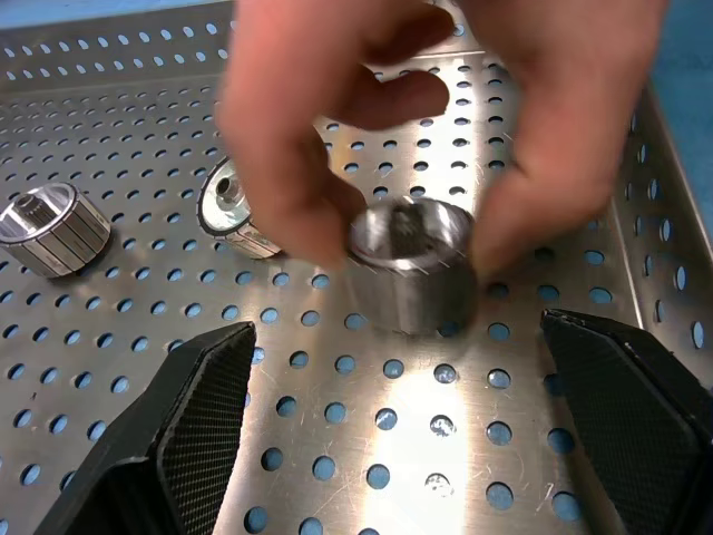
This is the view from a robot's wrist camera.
Depth to the surface at x=630, y=256, please. Give it in millimeters. -> 144
What's the spatial distance between the surface at x=111, y=224 and the surface at x=188, y=201? Give it in millimeters. -> 39
Is the surface at x=332, y=470 nearer the camera than the surface at x=585, y=147 is? (Y/N) -> N
Estimate depth: the surface at x=188, y=201. Give it in millimeters. -> 208
